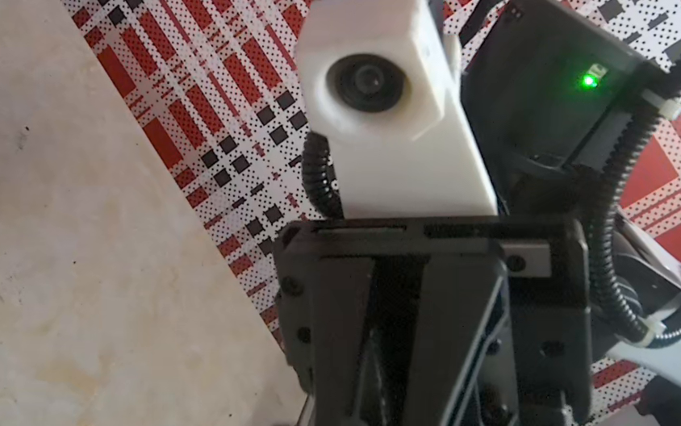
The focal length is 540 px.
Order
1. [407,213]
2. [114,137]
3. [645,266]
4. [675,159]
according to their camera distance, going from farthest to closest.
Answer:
[675,159] → [114,137] → [645,266] → [407,213]

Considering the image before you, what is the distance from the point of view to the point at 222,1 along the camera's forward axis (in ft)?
2.259

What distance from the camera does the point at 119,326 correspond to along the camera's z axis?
49.0 cm

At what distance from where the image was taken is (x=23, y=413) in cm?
37.5

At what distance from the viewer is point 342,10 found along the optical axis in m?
0.129

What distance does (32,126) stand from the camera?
505 mm

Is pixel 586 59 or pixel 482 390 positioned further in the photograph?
pixel 586 59

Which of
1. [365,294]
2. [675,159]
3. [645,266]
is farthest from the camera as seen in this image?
[675,159]

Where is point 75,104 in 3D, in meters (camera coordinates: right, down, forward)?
(-0.294, -0.114, 0.580)

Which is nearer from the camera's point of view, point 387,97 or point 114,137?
point 387,97

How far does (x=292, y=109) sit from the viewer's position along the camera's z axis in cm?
71.1

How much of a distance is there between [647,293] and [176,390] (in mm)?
399

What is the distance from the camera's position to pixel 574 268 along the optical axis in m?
0.168

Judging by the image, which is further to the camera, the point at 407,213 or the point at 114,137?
the point at 114,137

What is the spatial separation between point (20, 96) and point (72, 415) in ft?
0.947

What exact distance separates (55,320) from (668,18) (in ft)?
2.268

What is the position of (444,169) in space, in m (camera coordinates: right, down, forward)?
(0.031, -0.013, 0.164)

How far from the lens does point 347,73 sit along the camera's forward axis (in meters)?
0.134

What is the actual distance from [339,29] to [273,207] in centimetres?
63.2

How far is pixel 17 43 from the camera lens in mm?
543

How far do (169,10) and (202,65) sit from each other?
8.2 cm

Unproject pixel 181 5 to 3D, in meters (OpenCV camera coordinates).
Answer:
(-0.214, -0.263, 0.698)

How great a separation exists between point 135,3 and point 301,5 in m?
0.232
